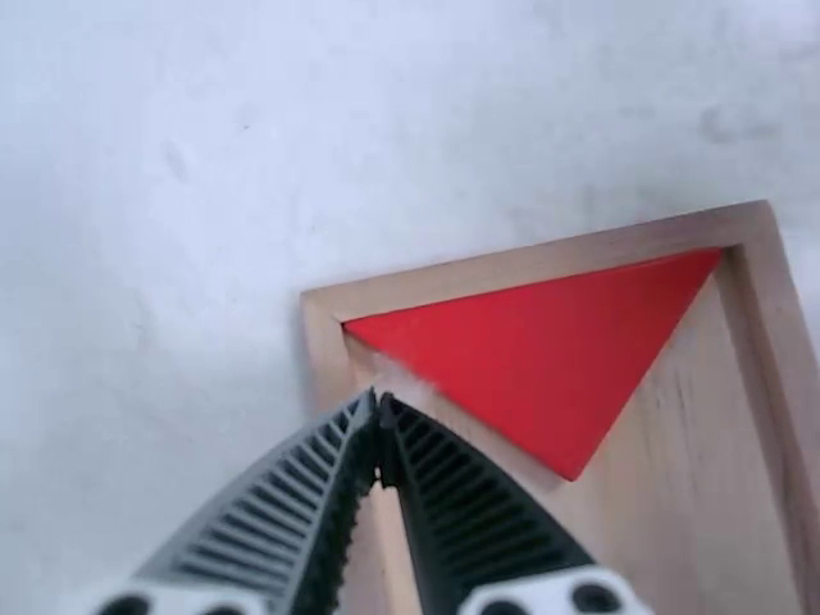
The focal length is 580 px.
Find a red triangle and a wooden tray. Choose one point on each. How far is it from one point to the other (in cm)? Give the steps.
Red triangle: pixel (538, 360), depth ≈ 14.6 cm
Wooden tray: pixel (322, 347), depth ≈ 15.0 cm
Difference across the image ≈ 5.5 cm
Depth difference = 15.0 - 14.6 = 0.4 cm
Total distance = √(difference across the image² + depth difference²) = √(5.5² + 0.4²) = 5.5 cm
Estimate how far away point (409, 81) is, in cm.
16.3
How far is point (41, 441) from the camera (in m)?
0.157
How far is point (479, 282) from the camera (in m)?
0.149
